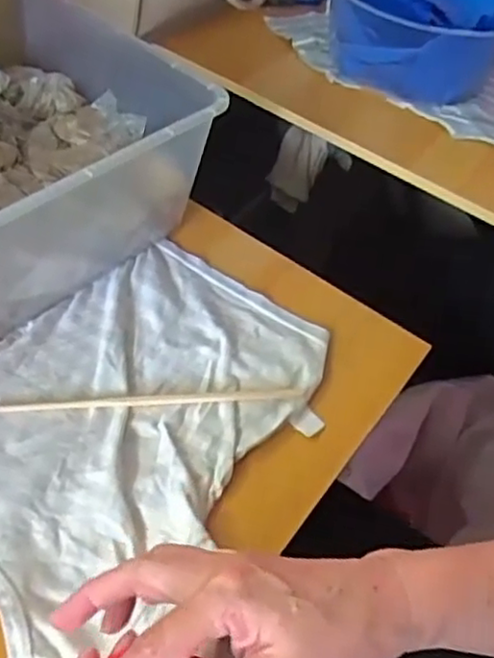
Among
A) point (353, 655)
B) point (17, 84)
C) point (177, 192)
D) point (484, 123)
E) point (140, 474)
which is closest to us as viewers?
point (353, 655)

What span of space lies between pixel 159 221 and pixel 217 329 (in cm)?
12.0

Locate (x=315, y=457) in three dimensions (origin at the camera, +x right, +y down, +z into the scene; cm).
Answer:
(4.9, 9.2, 48.5)

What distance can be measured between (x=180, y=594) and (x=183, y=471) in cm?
12.6

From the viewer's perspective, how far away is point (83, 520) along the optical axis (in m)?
0.429

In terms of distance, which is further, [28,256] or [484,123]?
[484,123]

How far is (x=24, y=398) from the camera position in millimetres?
477

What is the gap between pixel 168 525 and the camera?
0.433 metres

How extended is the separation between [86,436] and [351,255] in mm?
639

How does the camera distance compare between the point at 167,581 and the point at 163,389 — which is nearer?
the point at 167,581

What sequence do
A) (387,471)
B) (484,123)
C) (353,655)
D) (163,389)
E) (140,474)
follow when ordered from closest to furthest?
(353,655) → (140,474) → (163,389) → (484,123) → (387,471)

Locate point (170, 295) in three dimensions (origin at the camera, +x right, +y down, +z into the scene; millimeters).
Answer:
(-66, -29, 553)

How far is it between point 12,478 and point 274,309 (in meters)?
0.247

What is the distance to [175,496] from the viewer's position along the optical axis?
444 mm

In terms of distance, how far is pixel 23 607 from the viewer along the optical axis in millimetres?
389

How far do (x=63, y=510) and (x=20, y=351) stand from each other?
132 millimetres

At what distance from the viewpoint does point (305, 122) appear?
2.236ft

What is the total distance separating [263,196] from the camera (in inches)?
39.18

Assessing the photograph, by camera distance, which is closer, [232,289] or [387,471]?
[232,289]

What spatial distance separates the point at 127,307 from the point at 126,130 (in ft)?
0.593

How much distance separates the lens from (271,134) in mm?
858

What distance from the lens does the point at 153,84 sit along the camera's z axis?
55.8cm

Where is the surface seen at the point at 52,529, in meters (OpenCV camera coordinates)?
(-0.126, 0.128, 0.425)
